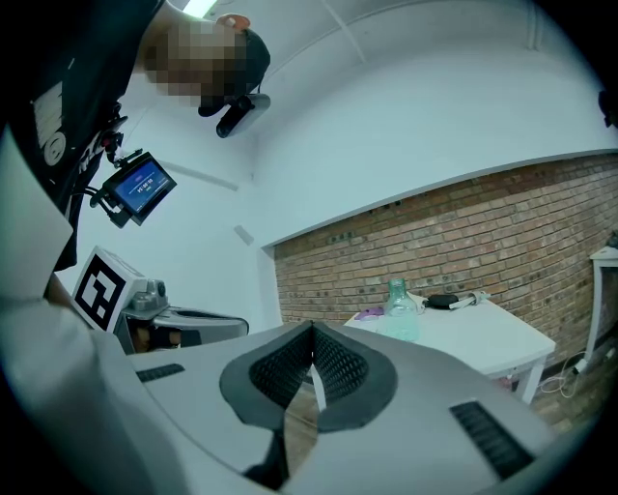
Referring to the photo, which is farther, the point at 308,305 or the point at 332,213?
the point at 308,305

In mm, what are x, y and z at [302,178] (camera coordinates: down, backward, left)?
(-602, -1167, 88)

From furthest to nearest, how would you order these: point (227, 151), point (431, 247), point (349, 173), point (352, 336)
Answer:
point (227, 151) > point (349, 173) > point (431, 247) > point (352, 336)

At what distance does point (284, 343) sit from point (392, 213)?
3.291 feet

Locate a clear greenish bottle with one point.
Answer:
(398, 307)

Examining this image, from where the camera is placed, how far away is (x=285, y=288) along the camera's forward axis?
4.658 feet

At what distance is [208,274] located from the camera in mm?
1119

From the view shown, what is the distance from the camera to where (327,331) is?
88 millimetres

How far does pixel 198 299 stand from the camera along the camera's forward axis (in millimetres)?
999

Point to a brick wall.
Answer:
(463, 241)

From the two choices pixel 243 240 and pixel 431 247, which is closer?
pixel 431 247

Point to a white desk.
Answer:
[502, 334]

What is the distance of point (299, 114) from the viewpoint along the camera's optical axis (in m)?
1.282

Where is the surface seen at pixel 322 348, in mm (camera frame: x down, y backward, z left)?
(67, -87, -6)

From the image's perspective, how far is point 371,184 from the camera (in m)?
0.825

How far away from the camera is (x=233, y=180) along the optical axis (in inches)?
58.33

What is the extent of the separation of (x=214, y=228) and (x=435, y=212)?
1.780 metres

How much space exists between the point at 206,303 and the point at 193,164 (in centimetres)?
135.9

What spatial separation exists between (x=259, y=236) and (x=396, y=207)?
1.283 meters

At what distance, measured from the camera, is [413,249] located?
782 mm
